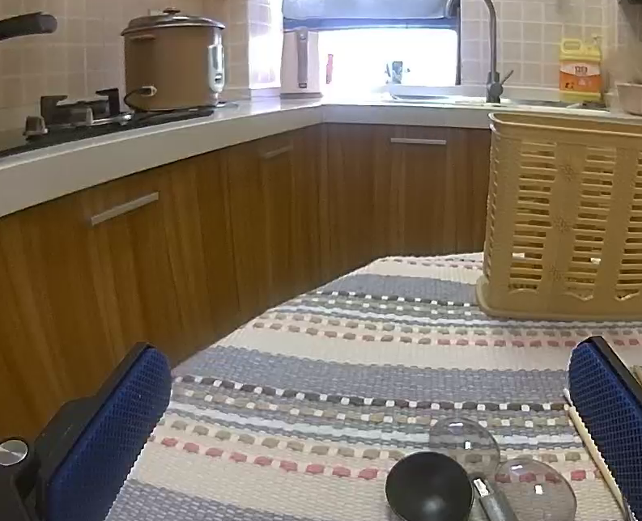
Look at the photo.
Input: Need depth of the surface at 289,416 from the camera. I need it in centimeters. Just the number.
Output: 26.9
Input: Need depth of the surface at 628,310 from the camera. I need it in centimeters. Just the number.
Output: 33.1
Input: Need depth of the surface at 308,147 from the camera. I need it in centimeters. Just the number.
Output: 125.3
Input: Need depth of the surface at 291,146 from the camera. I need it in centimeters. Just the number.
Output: 116.0
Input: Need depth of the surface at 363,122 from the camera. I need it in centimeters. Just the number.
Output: 124.6
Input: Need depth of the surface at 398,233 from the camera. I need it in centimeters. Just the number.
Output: 132.3
